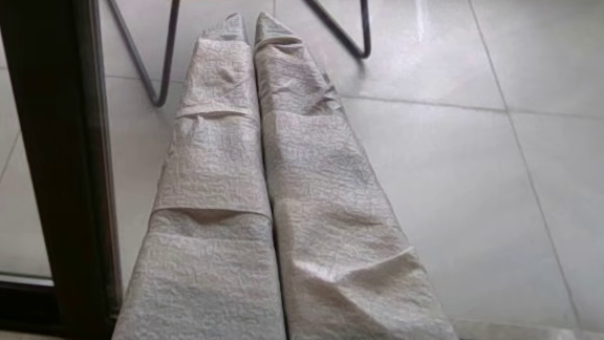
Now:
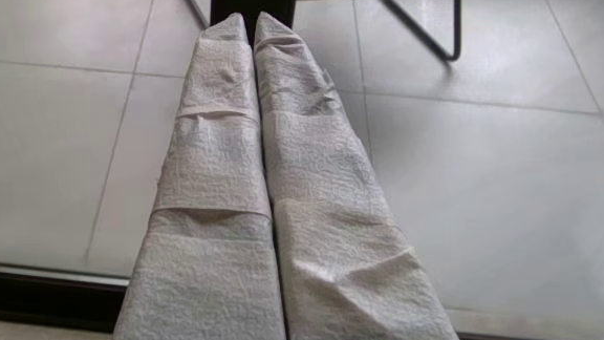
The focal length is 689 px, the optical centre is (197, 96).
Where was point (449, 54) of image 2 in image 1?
[361, 51]
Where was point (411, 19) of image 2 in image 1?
[329, 16]
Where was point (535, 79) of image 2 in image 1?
[445, 76]
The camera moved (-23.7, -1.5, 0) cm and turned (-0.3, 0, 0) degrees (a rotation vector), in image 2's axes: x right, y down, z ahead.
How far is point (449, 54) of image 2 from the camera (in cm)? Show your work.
Match in image 1: (361, 51)
Lens distortion: small
Without the rotation = (361, 51) rotated by (0.3, 0, 0) degrees = (361, 47)
Shift in x = 361 - 449 = -88 px
Pixels from centre = 361 - 197 = 164 px
Depth = (focal length * move right - pixels from centre * move ahead) / shift = (689 * (-23.7) - 164 * 0) / (-88) = (-16329.3 - 0) / (-88) = -16329.3 / (-88) = 185.6 cm
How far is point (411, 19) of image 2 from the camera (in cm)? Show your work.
Match in image 1: (329, 16)
Lens distortion: small
Without the rotation = (329, 16) rotated by (0.3, 0, 0) degrees = (329, 12)
Shift in x = 329 - 411 = -82 px
Pixels from centre = 329 - 197 = 132 px
Depth = (focal length * move right - pixels from centre * move ahead) / shift = (689 * (-23.7) - 132 * 0) / (-82) = (-16329.3 - 0) / (-82) = -16329.3 / (-82) = 199.1 cm
